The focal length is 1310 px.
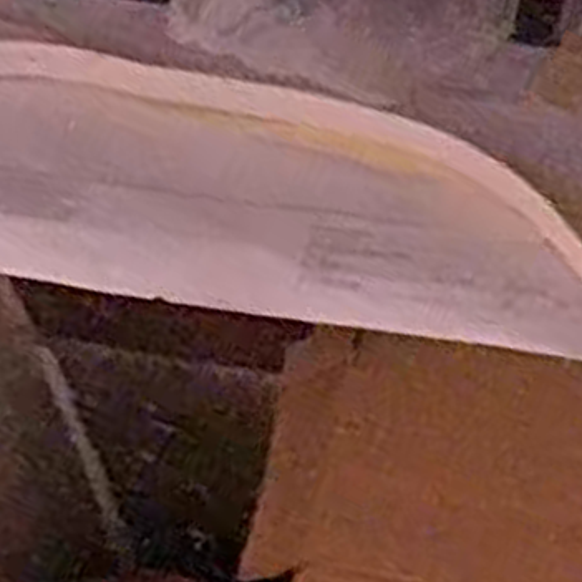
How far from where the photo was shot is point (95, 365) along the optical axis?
1.506 meters

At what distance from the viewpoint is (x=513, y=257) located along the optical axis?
1.480 feet

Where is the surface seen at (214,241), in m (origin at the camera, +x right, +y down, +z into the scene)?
(-0.027, -0.018, 0.483)

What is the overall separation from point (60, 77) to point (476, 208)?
0.165 metres

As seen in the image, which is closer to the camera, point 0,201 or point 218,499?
point 0,201

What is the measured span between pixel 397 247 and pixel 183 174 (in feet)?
0.276

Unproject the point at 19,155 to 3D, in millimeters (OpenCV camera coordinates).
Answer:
(-99, -50, 499)

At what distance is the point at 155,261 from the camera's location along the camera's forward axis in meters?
0.488

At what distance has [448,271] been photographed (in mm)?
460

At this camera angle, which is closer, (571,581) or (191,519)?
(571,581)

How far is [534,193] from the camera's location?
1.481 ft

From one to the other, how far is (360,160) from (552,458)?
26.41 inches

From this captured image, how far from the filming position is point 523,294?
449mm

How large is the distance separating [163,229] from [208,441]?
1077 mm

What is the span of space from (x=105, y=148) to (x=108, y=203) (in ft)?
0.067

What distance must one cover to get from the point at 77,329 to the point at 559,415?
0.613 m

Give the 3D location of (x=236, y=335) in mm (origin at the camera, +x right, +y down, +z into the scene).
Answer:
(-62, 52, 1543)

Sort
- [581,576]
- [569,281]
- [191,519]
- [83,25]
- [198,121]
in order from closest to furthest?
1. [569,281]
2. [198,121]
3. [83,25]
4. [581,576]
5. [191,519]

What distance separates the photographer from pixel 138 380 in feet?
4.997

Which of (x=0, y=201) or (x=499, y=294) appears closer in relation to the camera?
(x=499, y=294)

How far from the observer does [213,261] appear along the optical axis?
48.3 centimetres

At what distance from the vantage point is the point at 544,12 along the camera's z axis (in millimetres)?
507

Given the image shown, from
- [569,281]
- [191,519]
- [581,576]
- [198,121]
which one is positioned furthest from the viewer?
[191,519]
